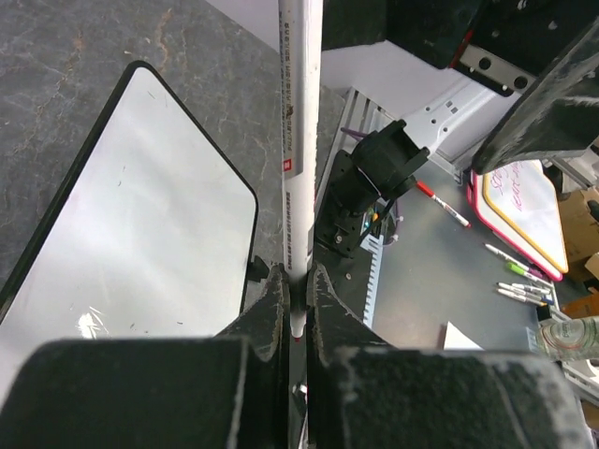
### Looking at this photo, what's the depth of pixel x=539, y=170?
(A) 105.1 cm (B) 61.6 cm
(A)

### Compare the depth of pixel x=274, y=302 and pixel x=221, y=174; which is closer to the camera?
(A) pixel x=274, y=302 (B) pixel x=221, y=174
(A)

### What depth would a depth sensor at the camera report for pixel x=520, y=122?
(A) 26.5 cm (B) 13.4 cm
(B)

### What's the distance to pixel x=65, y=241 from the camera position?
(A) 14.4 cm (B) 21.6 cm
(B)

